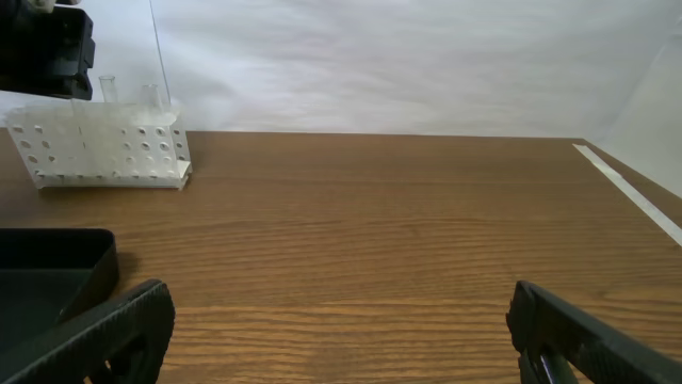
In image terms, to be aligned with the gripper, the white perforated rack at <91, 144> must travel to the right.
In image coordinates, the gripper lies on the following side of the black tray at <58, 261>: right.
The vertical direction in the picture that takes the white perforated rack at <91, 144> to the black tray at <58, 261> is down.
